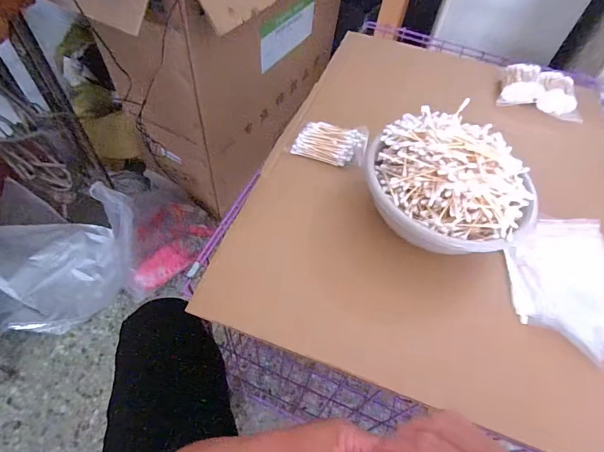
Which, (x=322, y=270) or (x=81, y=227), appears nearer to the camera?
(x=322, y=270)

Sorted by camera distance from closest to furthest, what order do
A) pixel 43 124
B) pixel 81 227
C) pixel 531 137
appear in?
pixel 531 137 → pixel 43 124 → pixel 81 227

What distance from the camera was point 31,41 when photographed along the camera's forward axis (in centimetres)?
67.7

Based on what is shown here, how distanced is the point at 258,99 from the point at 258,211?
645 millimetres

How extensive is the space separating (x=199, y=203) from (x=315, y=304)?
0.644 m

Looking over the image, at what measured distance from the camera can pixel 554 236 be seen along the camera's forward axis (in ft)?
1.366

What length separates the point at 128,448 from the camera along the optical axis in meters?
0.413

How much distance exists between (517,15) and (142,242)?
1.130 meters

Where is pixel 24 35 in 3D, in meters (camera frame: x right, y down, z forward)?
(-0.521, -0.354, 0.664)

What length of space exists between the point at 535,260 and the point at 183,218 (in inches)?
33.54

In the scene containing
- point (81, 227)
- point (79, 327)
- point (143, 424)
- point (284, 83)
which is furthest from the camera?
point (284, 83)

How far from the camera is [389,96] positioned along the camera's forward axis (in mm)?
628

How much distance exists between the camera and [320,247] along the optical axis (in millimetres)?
545

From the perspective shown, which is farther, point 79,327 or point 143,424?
point 79,327

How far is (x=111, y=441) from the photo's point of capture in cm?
40.6

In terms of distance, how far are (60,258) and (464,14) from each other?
4.204ft

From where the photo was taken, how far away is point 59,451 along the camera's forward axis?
717mm

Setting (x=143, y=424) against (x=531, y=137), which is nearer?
(x=143, y=424)

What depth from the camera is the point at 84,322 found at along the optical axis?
88.3 centimetres

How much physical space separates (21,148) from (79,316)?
436 mm

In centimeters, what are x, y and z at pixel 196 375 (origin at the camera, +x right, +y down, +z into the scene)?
(-15.5, 21.9, 48.9)

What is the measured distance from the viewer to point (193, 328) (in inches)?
19.76

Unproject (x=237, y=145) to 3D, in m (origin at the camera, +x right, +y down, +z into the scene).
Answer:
(-0.191, -0.229, 1.025)
